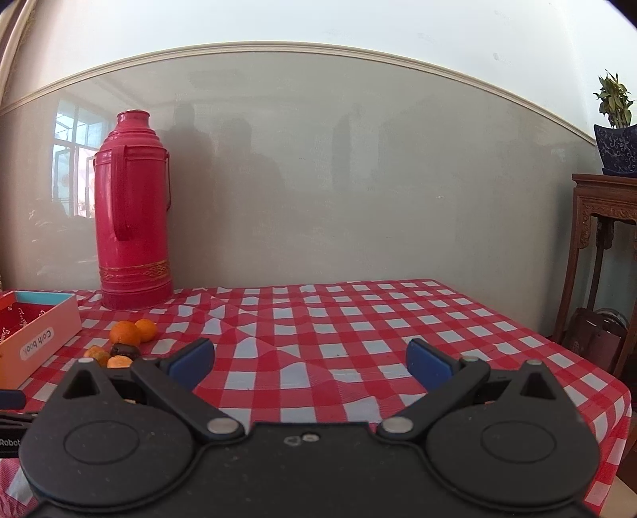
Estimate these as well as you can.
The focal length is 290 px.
How much distance separates the camera from the point at x=253, y=197? (in centimeters) A rough figure will do. Return JSON.
Answer:
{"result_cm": 60}
Compare the depth of the point at x=493, y=365 and the point at x=444, y=281; which is closer to the camera? Return JSON.
Answer:
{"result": "point at x=493, y=365"}
Tell me the distance from the camera to the point at x=217, y=148. (in centimeters) A rough figure will do. Return JSON.
Answer:
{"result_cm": 57}
How far are the point at x=217, y=148 and the point at x=444, y=281 from each other? (in centimeters) A rough figure will do. Return JSON.
Answer:
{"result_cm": 63}
At what distance from the camera does the point at x=489, y=223 appear? (in centimeters) A rough figure will do. Return JSON.
Answer:
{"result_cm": 70}
